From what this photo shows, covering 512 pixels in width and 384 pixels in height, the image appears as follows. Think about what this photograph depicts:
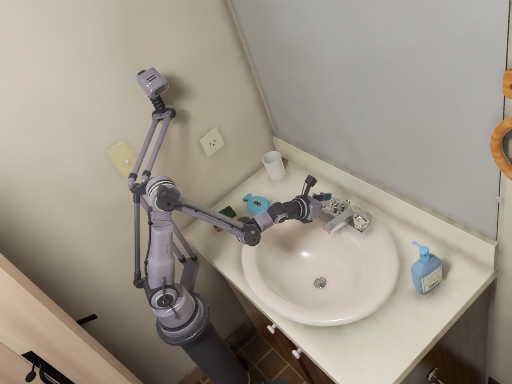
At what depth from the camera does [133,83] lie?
1.423 metres

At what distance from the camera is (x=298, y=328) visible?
1322 mm

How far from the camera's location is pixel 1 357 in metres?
1.113

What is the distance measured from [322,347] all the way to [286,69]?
0.850 metres

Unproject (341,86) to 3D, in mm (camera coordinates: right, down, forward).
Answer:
(242, -298, 1297)

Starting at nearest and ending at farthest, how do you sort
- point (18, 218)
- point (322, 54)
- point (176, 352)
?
1. point (322, 54)
2. point (18, 218)
3. point (176, 352)

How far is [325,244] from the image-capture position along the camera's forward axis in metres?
1.614

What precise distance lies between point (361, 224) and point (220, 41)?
2.515 ft

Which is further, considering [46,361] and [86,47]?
[86,47]

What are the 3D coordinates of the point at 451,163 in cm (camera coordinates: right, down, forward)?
(48.6, -7.1, 114.1)

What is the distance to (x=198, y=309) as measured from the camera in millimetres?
1324

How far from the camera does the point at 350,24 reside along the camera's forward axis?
43.71 inches

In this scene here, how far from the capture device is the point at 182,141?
5.300 ft

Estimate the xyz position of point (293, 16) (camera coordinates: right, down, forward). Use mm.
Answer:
(103, -484, 1266)

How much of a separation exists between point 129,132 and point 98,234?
36.9cm

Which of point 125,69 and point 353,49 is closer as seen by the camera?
point 353,49

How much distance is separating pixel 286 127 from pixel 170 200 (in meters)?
0.781

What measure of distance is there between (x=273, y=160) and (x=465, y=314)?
867mm

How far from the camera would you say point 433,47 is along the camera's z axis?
0.959m

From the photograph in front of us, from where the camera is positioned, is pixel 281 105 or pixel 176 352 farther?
pixel 176 352

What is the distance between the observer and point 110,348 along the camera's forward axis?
70.74 inches

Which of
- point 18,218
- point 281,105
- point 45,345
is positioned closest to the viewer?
point 45,345

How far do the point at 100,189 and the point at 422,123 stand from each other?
1002 millimetres
